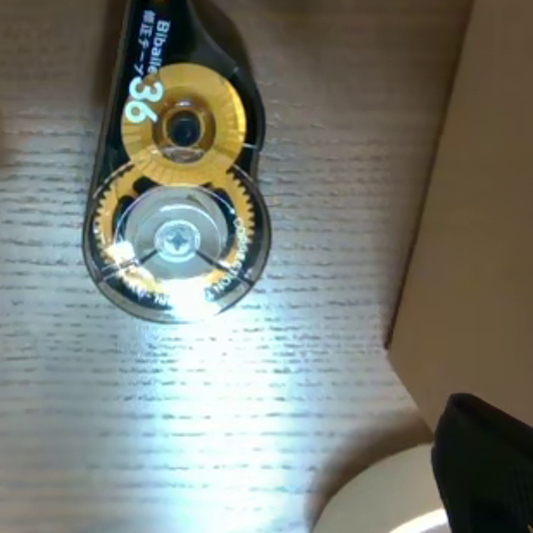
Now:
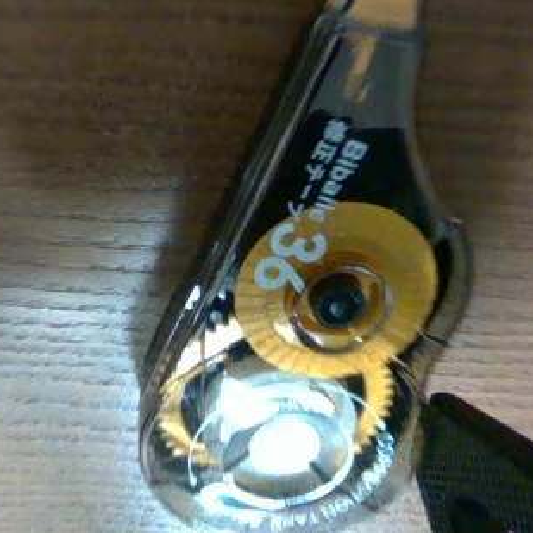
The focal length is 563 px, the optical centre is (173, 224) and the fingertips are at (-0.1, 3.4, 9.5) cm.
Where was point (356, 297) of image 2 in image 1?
[194, 126]
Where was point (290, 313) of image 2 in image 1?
[156, 141]
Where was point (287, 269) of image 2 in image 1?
[143, 108]
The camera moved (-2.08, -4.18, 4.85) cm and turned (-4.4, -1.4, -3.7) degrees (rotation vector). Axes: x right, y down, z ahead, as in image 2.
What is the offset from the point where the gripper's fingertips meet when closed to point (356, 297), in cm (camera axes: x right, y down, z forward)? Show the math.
In image 1: (194, 126)
Lens distortion: small
Without the rotation = (194, 126) rotated by (4.4, 1.4, 3.7) degrees = (216, 83)
Disparity in y = 83 - 297 = -214 px
Pixels from centre = 83 - 224 = -141 px
Depth = (focal length × move down - pixels from centre × move ahead) / disparity = (563 × (-4.18) - (-141) × 4.85) / (-214) = (-2353.34 - (-683.85)) / (-214) = -1669.49 / (-214) = 7.8 cm
Right of the camera = (x - centre x) × depth / focal length = (356 - 173) × 7.8 / 563 = 2.5 cm
Down from the camera = (y - centre y) × depth / focal length = (297 - 224) × 7.8 / 563 = 1.0 cm
From the fingertips = (right, down, depth) - fingertips = (2.5, 1.0, 7.8) - (-0.1, 3.4, 9.5) = (2.6, -2.4, -1.7) cm
Between the fingers? no
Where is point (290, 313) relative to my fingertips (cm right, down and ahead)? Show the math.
In image 1: (156, 141)
Lens distortion: small
Without the rotation = (156, 141) rotated by (4.4, 1.4, 3.7) degrees = (176, 96)
Disparity in y = 96 - 313 = -217 px
Pixels from centre = 96 - 224 = -128 px
Depth = (focal length × move down - pixels from centre × move ahead) / disparity = (563 × (-4.18) - (-128) × 4.85) / (-217) = (-2353.34 - (-620.8)) / (-217) = -1732.54 / (-217) = 8.0 cm
Right of the camera = (x - centre x) × depth / focal length = (290 - 173) × 8.0 / 563 = 1.7 cm
Down from the camera = (y - centre y) × depth / focal length = (313 - 224) × 8.0 / 563 = 1.3 cm
From the fingertips = (right, down, depth) - fingertips = (1.7, 1.3, 8.0) - (-0.1, 3.4, 9.5) = (1.8, -2.1, -1.5) cm
Between the fingers? no
